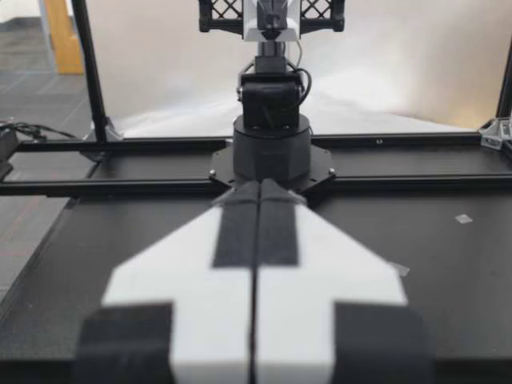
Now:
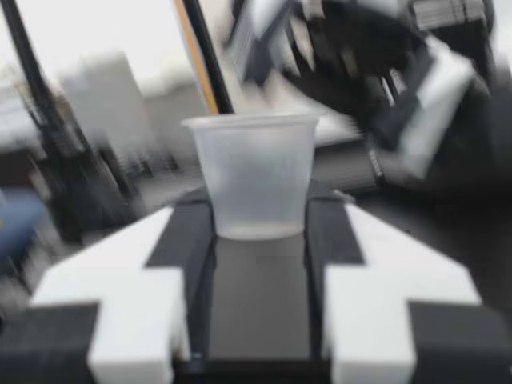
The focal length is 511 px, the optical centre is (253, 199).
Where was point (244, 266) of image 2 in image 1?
[106, 240]
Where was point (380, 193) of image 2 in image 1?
[213, 193]
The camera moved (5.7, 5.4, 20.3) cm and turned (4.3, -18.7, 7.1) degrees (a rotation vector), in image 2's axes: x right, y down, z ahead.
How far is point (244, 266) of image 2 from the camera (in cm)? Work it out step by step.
Same point in image 1: (106, 240)
Lens distortion: small
With the camera's turn undone = (106, 240) rotated by (-4.3, 18.7, -7.1) degrees = (284, 284)
Shift in x = 284 - 244 = 40 px
Pixels from centre = 284 - 253 = 31 px
Depth = (focal length * move right - pixels from centre * move ahead) / shift = (511 * 5.7 - 31 * 20.3) / 40 = (2912.7 - 629.3) / 40 = 2283.4 / 40 = 57.1 cm
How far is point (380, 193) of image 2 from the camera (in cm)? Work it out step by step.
Same point in image 1: (213, 193)
Lens distortion: small
With the camera's turn undone = (213, 193) rotated by (-4.3, 18.7, -7.1) degrees = (384, 227)
Shift in y = 227 - 193 = 34 px
Pixels from centre = 227 - 199 = 28 px
Depth = (focal length * move down - pixels from centre * move ahead) / shift = (511 * 5.4 - 28 * 20.3) / 34 = (2759.4 - 568.4) / 34 = 2191 / 34 = 64.4 cm
